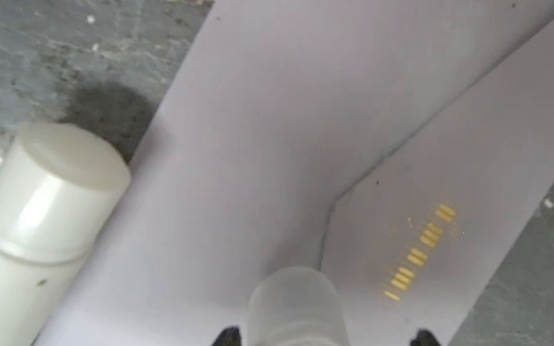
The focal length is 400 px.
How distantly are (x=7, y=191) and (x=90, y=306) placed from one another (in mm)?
44

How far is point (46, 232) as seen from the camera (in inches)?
3.51

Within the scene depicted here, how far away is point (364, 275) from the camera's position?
119 millimetres

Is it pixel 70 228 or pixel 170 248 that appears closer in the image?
pixel 70 228

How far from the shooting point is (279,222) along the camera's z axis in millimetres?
113

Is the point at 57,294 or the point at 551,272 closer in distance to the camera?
the point at 57,294

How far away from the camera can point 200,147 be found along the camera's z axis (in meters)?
0.105

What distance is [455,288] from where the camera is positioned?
123 mm

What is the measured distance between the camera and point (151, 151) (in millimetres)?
106

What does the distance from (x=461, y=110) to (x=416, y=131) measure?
14mm

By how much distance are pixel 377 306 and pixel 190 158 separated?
0.229ft

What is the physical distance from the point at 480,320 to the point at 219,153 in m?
0.100

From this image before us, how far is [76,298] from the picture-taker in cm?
11.7

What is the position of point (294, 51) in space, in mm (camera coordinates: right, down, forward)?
(5, -29, 99)

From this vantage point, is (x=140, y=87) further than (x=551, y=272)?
No

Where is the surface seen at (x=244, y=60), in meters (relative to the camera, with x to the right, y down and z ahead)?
(-0.008, -0.027, 0.099)

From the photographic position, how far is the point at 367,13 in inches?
3.78

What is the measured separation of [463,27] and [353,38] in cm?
3.1

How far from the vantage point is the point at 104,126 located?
0.343ft

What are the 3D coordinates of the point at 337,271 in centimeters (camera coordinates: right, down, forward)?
(1.8, 2.7, 11.8)

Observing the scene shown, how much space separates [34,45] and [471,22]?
109mm
